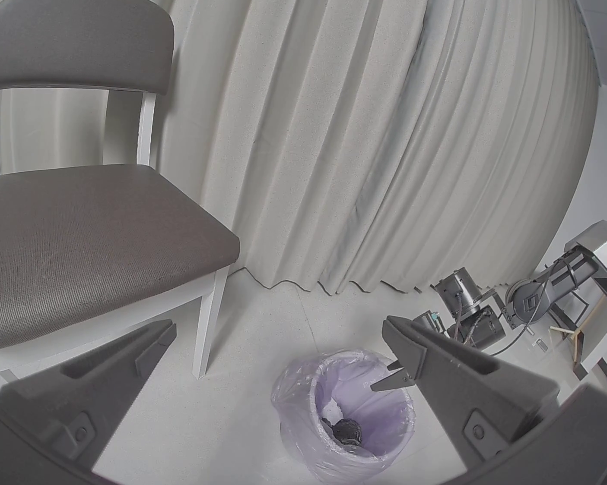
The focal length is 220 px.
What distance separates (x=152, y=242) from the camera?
232 millimetres

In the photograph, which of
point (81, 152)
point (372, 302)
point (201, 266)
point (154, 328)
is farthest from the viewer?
point (372, 302)

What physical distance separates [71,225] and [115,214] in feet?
0.208

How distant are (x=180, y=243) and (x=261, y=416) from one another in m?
0.503

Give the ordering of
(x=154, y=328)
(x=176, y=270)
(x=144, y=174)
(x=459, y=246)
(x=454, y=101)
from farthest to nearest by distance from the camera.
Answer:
(x=459, y=246) → (x=454, y=101) → (x=144, y=174) → (x=176, y=270) → (x=154, y=328)

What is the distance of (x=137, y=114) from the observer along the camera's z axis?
405mm

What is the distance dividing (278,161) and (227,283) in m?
0.492

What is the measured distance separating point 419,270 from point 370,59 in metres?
0.974

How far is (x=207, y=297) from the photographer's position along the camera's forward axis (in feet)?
1.146

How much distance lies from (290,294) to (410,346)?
859 mm

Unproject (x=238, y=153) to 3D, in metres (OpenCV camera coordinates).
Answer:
(-0.181, -0.250, 0.576)

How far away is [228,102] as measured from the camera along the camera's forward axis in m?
0.545

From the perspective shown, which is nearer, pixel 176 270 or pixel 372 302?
pixel 176 270

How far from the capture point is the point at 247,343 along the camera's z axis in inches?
25.67

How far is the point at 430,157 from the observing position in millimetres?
787

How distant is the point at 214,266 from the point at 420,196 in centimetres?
86.0

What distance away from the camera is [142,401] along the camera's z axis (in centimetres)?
38.4

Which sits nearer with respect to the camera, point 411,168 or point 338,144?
point 338,144

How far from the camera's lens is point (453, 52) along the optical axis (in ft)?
1.918

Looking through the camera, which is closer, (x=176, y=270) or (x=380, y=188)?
(x=176, y=270)

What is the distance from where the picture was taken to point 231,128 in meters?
0.565

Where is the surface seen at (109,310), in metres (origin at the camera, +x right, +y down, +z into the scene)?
(-0.183, 0.072, 0.165)

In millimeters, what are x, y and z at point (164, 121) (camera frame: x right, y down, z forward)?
(-344, -297, 437)
